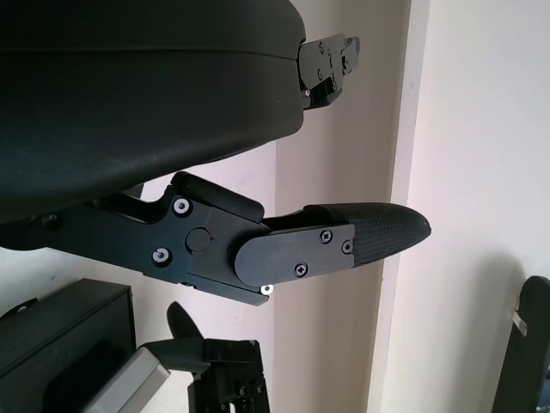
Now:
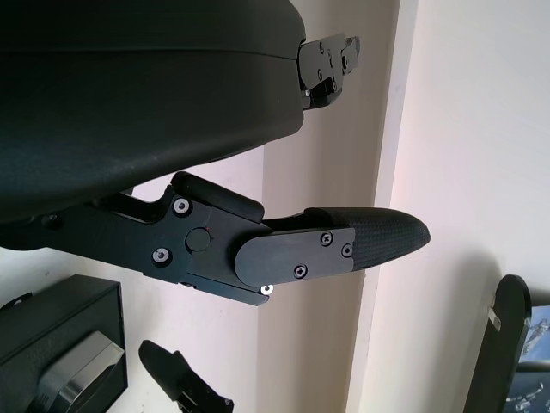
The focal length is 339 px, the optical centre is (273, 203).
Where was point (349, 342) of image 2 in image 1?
[366, 349]
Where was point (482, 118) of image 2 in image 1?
[500, 113]
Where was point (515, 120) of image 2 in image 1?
[535, 114]
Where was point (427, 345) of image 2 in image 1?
[448, 351]
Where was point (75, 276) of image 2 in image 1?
[82, 280]
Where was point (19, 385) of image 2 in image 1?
[22, 398]
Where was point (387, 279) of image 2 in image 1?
[404, 282]
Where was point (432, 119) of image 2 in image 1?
[448, 115]
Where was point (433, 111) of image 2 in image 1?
[448, 107]
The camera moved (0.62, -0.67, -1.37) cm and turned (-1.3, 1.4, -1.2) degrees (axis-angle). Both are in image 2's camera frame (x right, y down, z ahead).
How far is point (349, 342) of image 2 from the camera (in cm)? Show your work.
In image 1: (366, 349)
Lens distortion: small
Without the rotation = (366, 349) rotated by (1.3, -1.4, 1.2) degrees = (353, 341)
Disparity in x = 353 - 349 = 4 px, too small to triangulate
Depth by eye ≈ 66.2 cm
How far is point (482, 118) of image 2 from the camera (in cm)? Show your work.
In image 1: (500, 113)
Lens distortion: small
Without the rotation = (500, 113) rotated by (1.3, -1.4, 1.2) degrees = (491, 111)
Disparity in x = 491 - 482 = 9 px, too small to triangulate
Depth by eye ≈ 53.4 cm
